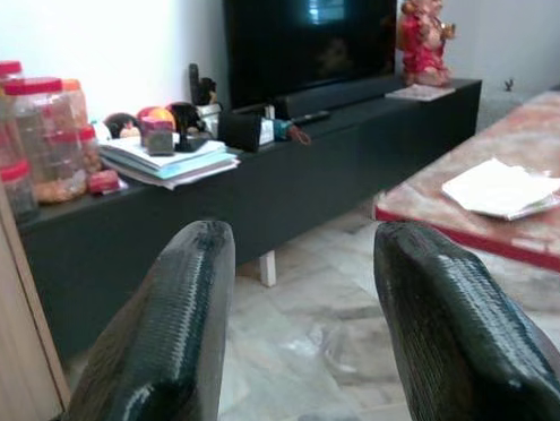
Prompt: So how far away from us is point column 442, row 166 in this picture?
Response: I'd say 63.3 cm.

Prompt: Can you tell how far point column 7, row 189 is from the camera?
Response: 87.1 cm.

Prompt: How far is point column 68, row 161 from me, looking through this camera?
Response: 100.8 cm.

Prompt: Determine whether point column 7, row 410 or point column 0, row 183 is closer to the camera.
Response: Point column 0, row 183 is closer.

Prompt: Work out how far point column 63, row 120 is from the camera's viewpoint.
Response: I'd estimate 97.9 cm.

